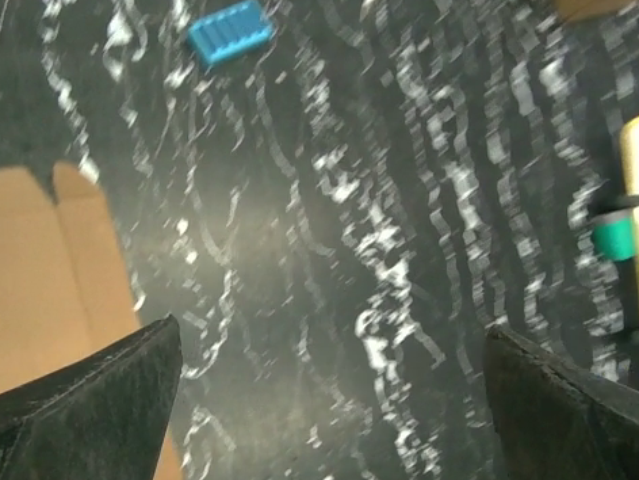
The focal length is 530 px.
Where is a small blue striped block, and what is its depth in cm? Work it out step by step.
Pixel: (234, 30)
Endpoints: (221, 11), (239, 54)
Size in the image = √((239 − 221)² + (54 − 11)²) = 47 px
True size ≈ 3.5 cm
Distance from the camera = focal length × true size / size in the image = 530 × 3.5 / 47 = 39.5 cm
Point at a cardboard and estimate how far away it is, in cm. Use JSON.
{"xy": [22, 281], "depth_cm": 32.5}
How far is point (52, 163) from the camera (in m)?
0.342
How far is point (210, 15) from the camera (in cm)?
40.3
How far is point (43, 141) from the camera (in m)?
0.341
